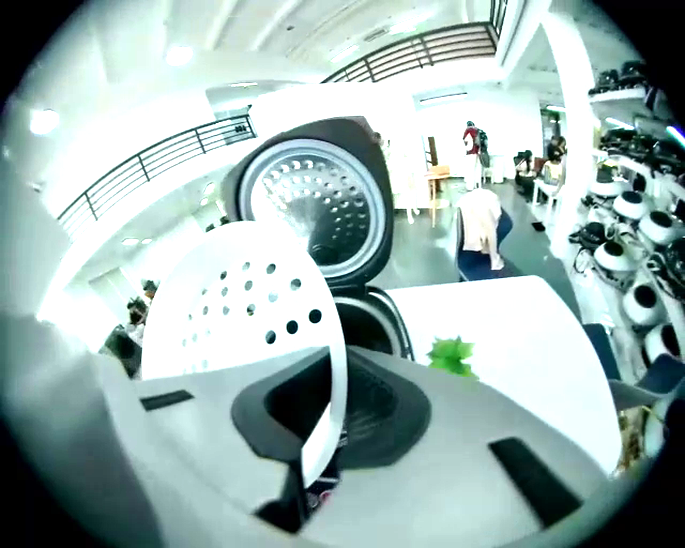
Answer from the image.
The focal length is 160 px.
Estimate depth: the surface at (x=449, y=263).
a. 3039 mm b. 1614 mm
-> b
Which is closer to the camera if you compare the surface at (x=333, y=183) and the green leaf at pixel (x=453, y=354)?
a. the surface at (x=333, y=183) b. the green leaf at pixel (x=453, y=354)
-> a
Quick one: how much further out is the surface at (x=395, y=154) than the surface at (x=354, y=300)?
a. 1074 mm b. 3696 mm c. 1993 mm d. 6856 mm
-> c
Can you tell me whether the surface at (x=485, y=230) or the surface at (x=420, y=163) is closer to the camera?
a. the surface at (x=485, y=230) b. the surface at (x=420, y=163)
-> a
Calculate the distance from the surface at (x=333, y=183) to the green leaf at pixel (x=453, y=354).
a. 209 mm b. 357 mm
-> b
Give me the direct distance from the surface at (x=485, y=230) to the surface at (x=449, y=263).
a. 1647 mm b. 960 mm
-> b
